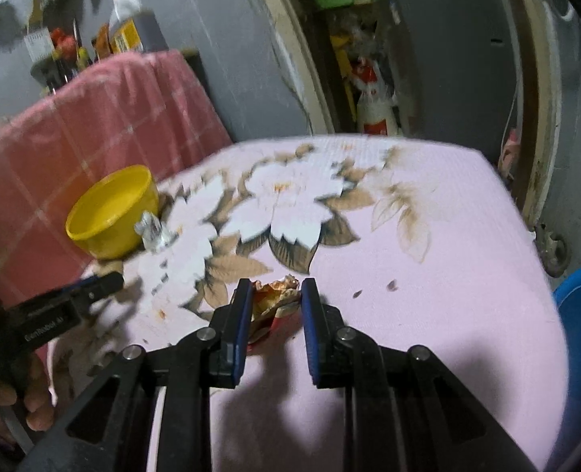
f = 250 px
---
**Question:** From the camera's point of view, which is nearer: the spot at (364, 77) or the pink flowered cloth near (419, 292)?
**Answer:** the pink flowered cloth near (419, 292)

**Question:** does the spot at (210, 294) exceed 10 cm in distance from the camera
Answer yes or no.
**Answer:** yes

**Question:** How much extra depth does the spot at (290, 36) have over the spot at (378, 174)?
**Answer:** 24.8 cm

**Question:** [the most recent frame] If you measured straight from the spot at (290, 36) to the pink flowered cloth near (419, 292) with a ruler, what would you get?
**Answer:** 57.4 cm

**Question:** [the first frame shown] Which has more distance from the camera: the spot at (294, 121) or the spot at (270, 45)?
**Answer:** the spot at (294, 121)

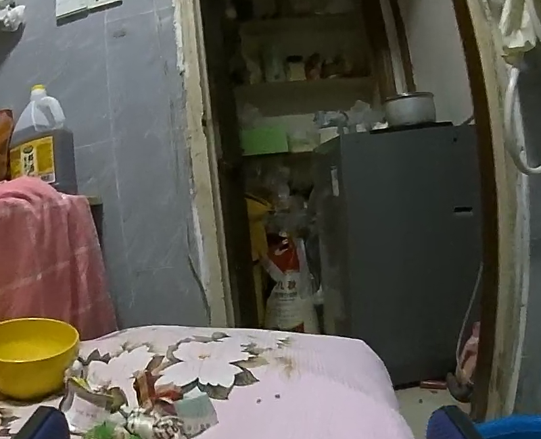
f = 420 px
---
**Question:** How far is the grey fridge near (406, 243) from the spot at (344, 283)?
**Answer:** 23.9 cm

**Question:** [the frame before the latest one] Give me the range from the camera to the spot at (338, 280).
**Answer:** 13.3 cm

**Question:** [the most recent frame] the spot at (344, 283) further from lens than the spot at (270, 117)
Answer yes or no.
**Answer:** no

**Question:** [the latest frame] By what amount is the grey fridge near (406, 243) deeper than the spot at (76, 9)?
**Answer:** 40.5 cm

